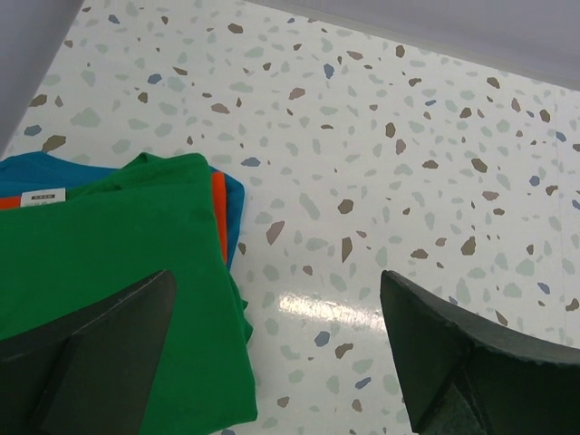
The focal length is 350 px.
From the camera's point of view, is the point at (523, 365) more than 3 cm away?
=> Yes
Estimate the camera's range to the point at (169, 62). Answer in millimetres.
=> The point at (169, 62) sits about 396 mm away.
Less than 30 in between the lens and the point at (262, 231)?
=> Yes
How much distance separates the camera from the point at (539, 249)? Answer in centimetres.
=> It's about 38.8 cm away.
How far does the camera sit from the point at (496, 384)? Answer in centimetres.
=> It's roughly 6.6 cm from the lens.
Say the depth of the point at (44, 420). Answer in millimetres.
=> Somewhere near 70 mm.
